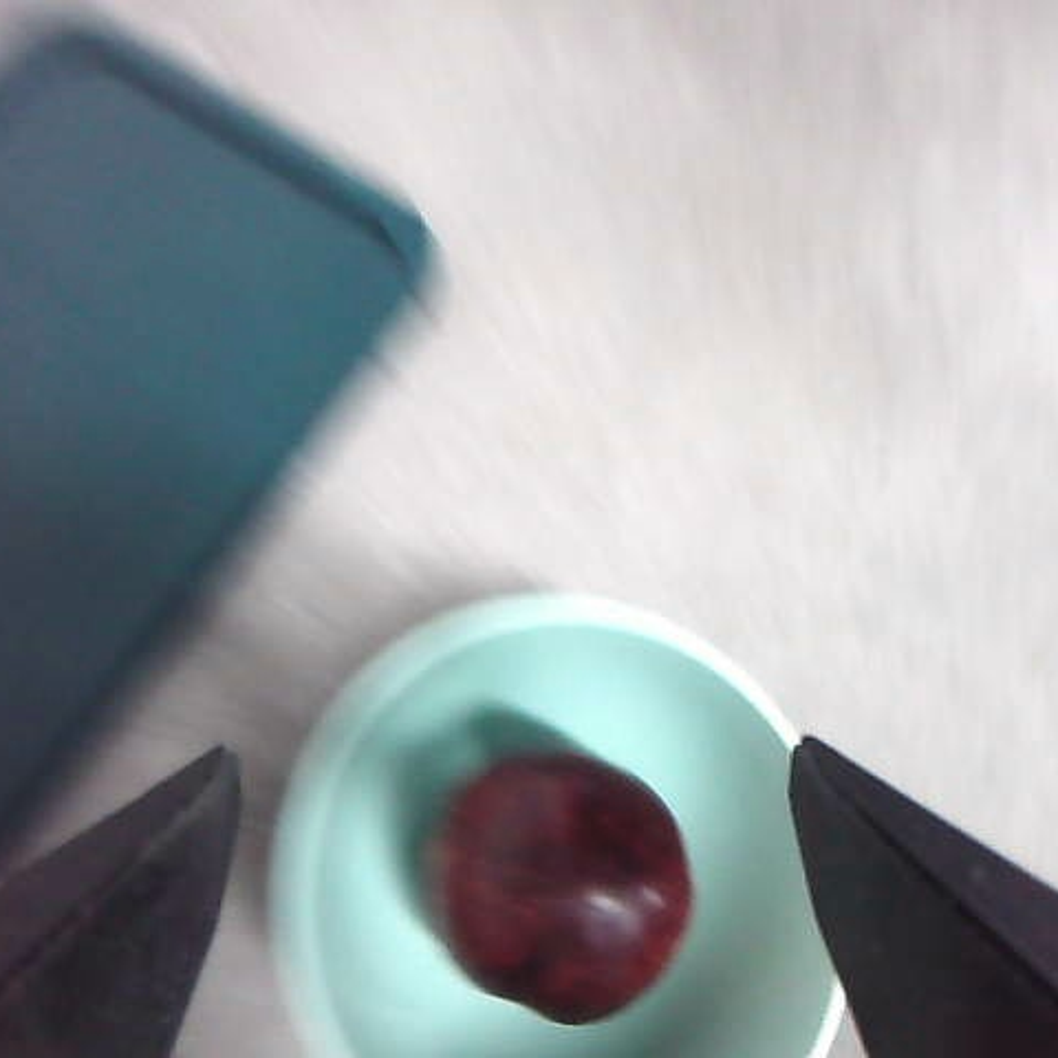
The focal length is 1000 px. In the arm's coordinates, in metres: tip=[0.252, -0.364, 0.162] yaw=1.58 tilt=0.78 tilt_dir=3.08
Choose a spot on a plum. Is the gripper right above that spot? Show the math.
Plum: at (565, 887)
Spot straight below the gripper: (497, 853)
Error right in the image ≈ 0.014 m
Error up in the image ≈ -0.006 m
Image right, in the arm's axes = (cos(yaw), sin(yaw)) = (cos(1.58), sin(1.58)) = (-0.009, 1.000)
Image up, in the arm's axes = (-sin(yaw), cos(yaw)) = (-1.000, -0.009)
Move = error right × image right + error up × image up = 0.014 × (-0.009, 1.000) + (-0.006) × (-1.000, -0.009) = (0.006, 0.014) m
Target = tip + move = (0.252, -0.364) + (0.006, 0.014) = (0.258, -0.350) m
Distance to move = √(0.006² + 0.014²) = 0.015 m
Lined up (within 0.02 m)? 0.015 < 0.02, so yes
